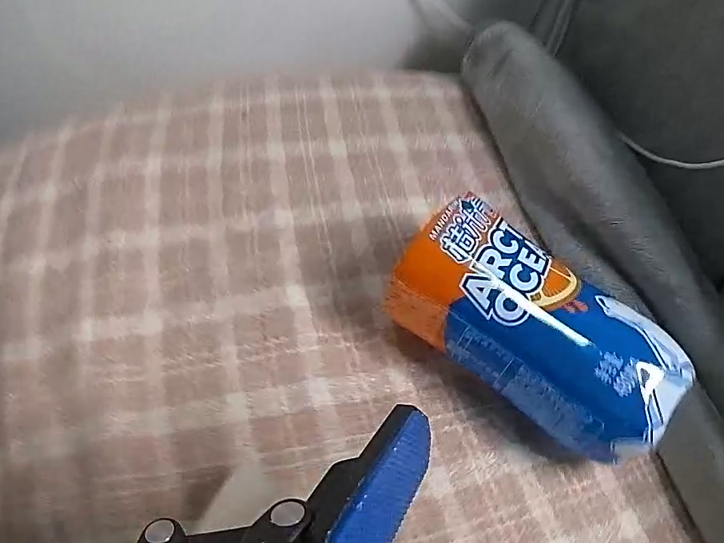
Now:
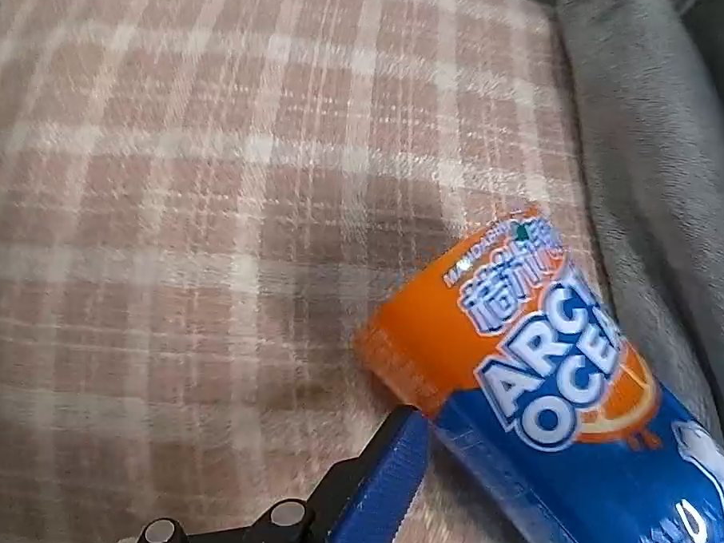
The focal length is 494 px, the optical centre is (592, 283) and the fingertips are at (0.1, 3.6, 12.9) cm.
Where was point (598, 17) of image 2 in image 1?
[492, 71]
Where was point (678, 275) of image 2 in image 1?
[595, 229]
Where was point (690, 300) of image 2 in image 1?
[607, 242]
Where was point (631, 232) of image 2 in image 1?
[554, 211]
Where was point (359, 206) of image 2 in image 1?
[363, 238]
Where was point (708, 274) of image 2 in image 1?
[609, 216]
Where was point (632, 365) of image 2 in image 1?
[557, 267]
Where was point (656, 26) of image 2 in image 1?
[534, 63]
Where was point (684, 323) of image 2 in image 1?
[607, 257]
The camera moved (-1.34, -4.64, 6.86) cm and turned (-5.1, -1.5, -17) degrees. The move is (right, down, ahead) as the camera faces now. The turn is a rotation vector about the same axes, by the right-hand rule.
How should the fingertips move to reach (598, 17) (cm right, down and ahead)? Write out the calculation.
In image 1: (492, 71)
Lens distortion: too large to triangulate
Depth by eye ~ 20.8 cm
Right of the camera ~ 0.2 cm
Down from the camera ~ -12.5 cm
From the fingertips = (right, down, depth) - fingertips = (0.2, -12.5, 20.8) - (0.1, 3.6, 12.9) = (0.1, -16.1, 7.9) cm
Between the fingers? no
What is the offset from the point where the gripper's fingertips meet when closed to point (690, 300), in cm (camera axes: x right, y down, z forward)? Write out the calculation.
In image 1: (607, 242)
Lens distortion: small
Without the rotation = (607, 242) rotated by (5.1, 1.5, 17) degrees = (638, 206)
Shift in y = 206 - 300 = -94 px
Pixels from centre = 206 - 283 = -77 px
Depth = (focal length * move down - pixels from centre * move ahead) / shift = (494 * (-4.64) - (-77) * 6.86) / (-94) = (-2292.16 - (-528.22)) / (-94) = -1763.94 / (-94) = 18.8 cm
Right of the camera = (x - centre x) * depth / focal length = (690 - 592) * 18.8 / 494 = 3.7 cm
Down from the camera = (y - centre y) * depth / focal length = (300 - 283) * 18.8 / 494 = 0.6 cm
From the fingertips = (right, down, depth) - fingertips = (3.7, 0.6, 18.8) - (0.1, 3.6, 12.9) = (3.6, -3.0, 5.9) cm
Between the fingers? no
